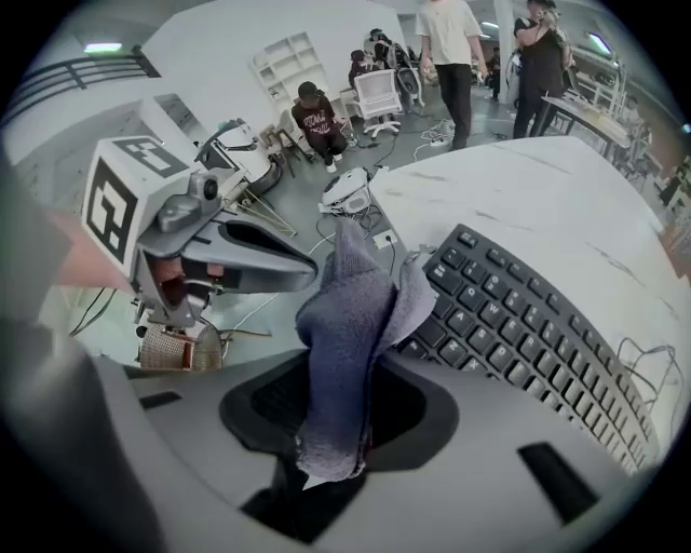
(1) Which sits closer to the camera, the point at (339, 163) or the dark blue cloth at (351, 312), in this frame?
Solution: The dark blue cloth at (351, 312).
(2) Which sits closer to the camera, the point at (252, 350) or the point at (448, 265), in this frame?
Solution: The point at (448, 265).
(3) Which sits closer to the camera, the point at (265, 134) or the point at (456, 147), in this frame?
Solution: The point at (456, 147).
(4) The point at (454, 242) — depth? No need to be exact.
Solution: Around 0.12 m.
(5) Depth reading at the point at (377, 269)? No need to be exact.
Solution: Around 0.10 m.
